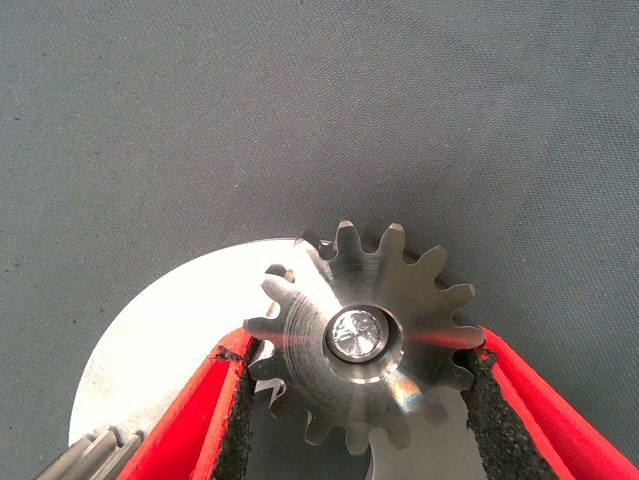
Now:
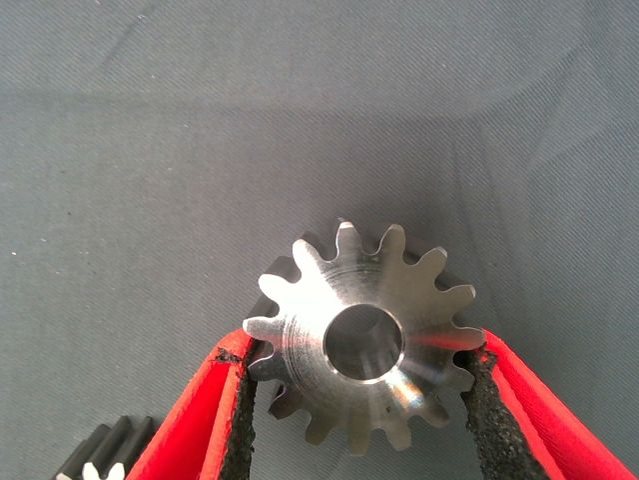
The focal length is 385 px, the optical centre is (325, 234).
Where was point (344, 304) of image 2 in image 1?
moved
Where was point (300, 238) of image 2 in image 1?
moved
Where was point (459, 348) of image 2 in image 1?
on the gripper
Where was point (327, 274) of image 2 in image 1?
moved
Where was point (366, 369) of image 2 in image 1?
moved
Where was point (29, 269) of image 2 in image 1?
out of view
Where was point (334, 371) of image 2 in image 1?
moved
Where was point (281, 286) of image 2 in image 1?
moved
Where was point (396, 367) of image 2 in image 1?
moved
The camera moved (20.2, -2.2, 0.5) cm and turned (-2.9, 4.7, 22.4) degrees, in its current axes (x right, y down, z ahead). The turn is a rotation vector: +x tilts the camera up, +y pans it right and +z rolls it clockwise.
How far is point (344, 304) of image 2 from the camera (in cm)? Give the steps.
Match in image 1: it moved, so can't triangulate
Depth ≈ 7.5 cm
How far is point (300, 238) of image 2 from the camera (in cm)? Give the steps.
Match in image 1: it moved, so can't triangulate
Depth ≈ 7.7 cm
